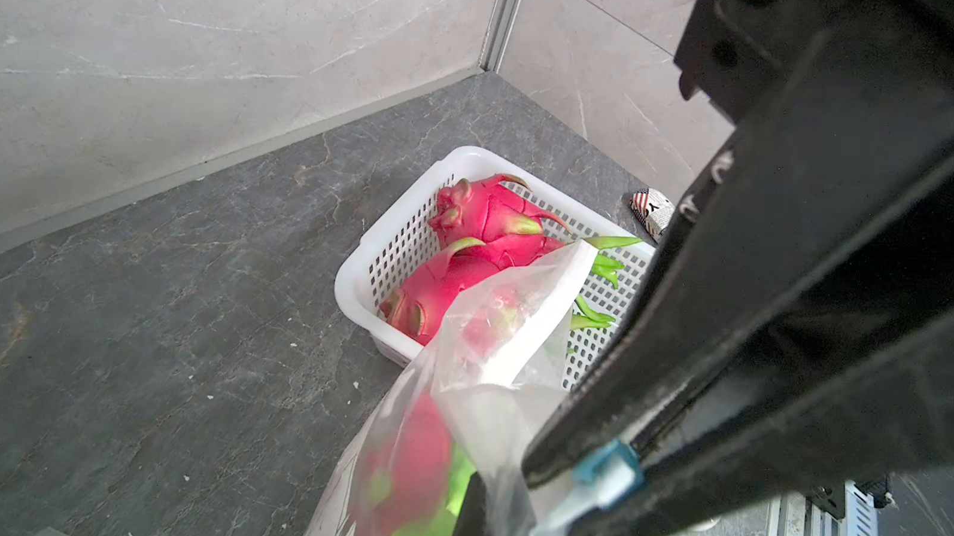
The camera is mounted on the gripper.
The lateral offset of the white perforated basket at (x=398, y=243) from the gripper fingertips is 3.5 in to the left.
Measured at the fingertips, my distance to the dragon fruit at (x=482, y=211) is 12.4 in.
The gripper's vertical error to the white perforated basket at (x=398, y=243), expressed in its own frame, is 2.3 in down.
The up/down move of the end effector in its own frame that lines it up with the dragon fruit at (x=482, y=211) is 1.7 in down.
